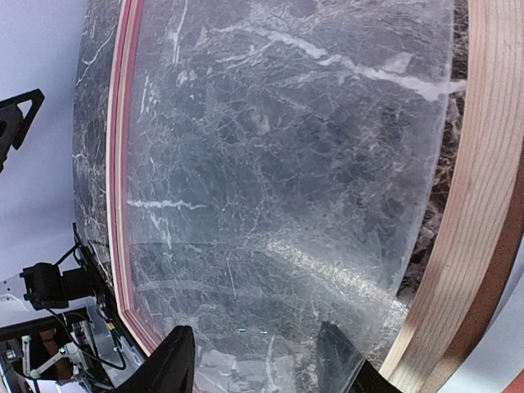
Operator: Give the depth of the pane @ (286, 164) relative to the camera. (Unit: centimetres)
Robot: Around 13.8 centimeters
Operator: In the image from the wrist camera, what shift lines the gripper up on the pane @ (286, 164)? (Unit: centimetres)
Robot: Right: 1.5 centimeters, up: 4.2 centimeters
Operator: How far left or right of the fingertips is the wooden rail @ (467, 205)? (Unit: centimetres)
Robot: Right: 7.6 centimeters
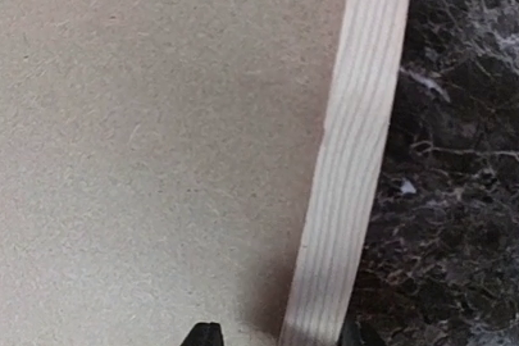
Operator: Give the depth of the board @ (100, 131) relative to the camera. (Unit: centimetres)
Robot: Around 11.8 centimeters
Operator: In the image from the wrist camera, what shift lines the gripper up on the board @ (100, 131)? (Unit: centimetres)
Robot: Left: 5.2 centimeters, up: 3.3 centimeters
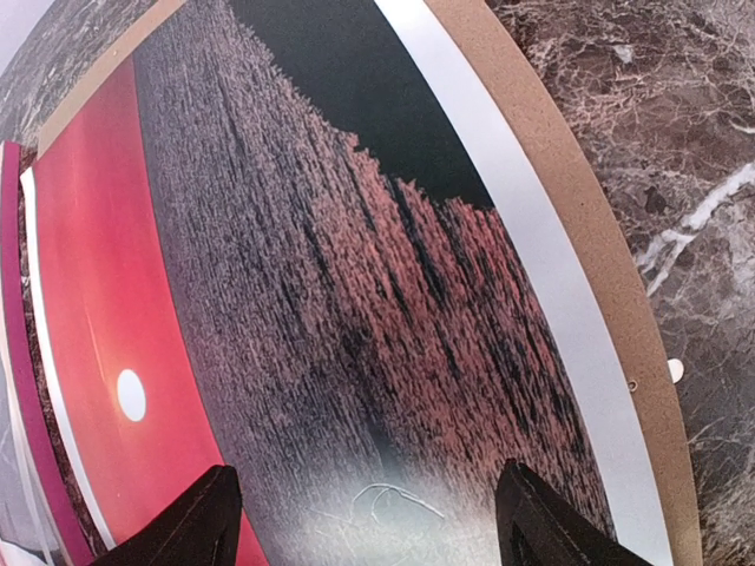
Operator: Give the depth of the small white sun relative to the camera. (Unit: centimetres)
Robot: Around 17.5 centimeters
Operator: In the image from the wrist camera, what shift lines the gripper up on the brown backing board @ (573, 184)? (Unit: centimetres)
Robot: Right: 6.3 centimeters, up: 6.7 centimeters
